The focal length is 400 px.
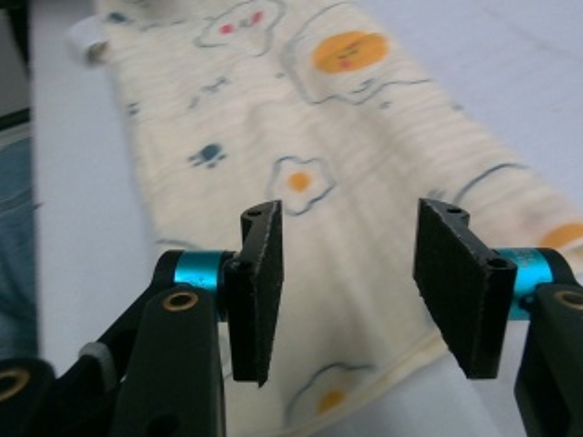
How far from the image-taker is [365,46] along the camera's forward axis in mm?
204

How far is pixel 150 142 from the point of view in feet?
0.667

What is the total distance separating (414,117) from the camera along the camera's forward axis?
0.581ft

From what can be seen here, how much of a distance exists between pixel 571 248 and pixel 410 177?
62mm

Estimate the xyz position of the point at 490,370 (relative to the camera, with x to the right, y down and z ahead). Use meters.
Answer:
(0.037, 0.028, 0.072)

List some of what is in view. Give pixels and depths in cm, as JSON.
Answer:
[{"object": "cloth", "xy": [325, 137], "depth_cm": 18.3}]

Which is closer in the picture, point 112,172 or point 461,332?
point 461,332

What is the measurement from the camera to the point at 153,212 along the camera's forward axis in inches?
6.93

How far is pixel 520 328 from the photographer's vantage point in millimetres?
101

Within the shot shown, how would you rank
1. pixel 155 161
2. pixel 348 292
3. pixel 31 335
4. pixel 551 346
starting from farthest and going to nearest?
pixel 31 335 → pixel 155 161 → pixel 348 292 → pixel 551 346

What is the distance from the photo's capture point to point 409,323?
0.417ft

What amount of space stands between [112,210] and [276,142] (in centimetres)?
8.0

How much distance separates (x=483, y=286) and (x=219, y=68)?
20.5cm

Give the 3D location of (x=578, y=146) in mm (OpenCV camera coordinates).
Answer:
(117, -29, 155)

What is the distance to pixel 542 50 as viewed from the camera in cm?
19.3

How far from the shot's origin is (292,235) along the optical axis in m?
0.155

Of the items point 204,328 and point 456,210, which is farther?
point 456,210

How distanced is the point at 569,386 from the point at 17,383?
0.074 m
